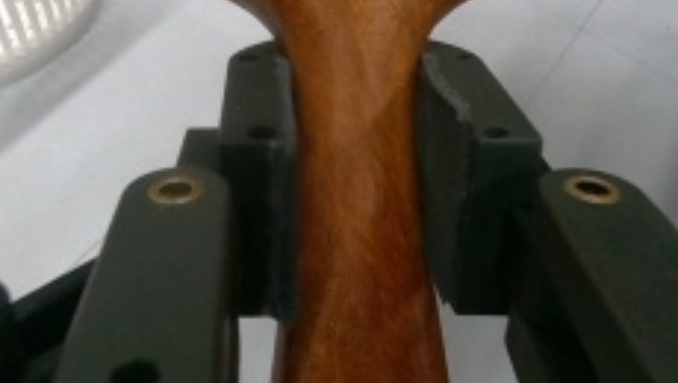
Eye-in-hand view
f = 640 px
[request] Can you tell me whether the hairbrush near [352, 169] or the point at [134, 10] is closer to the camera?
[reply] the hairbrush near [352, 169]
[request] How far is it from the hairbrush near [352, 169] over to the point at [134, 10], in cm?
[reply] 22 cm
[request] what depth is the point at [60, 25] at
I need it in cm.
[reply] 25 cm
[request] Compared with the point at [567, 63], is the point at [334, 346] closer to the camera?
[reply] yes
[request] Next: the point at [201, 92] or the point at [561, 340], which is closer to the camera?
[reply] the point at [561, 340]
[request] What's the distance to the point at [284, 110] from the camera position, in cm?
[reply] 9 cm
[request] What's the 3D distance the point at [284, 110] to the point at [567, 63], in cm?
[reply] 25 cm
